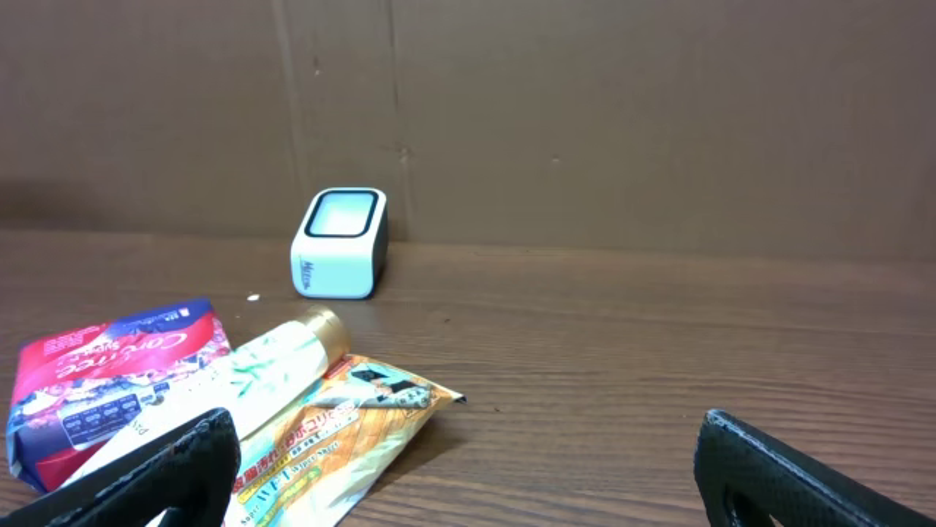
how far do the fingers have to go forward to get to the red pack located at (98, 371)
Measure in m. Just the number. 0.183
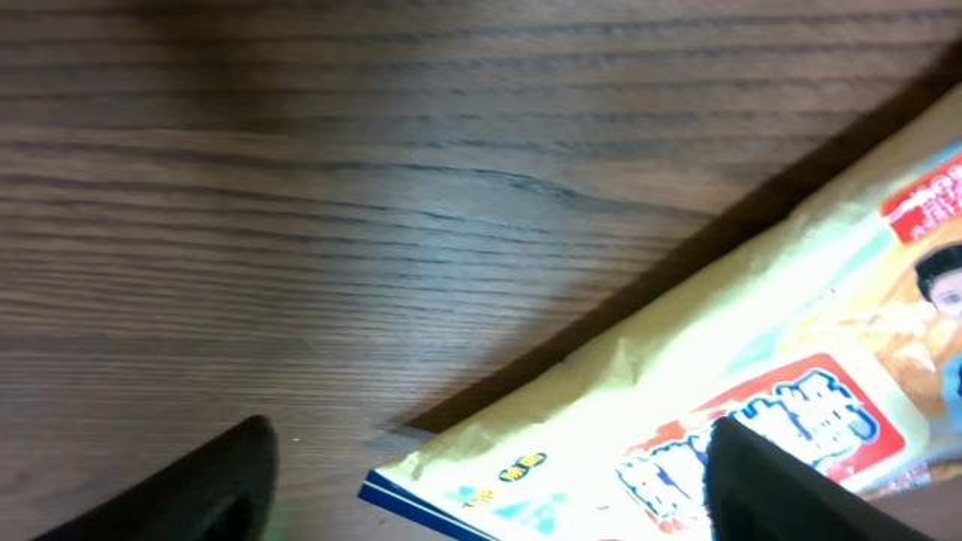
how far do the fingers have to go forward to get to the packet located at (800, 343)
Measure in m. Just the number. 0.042
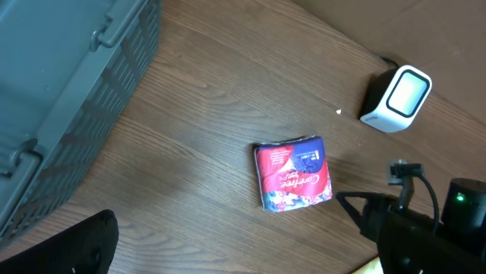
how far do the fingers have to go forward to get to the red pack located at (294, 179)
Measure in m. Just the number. 0.295
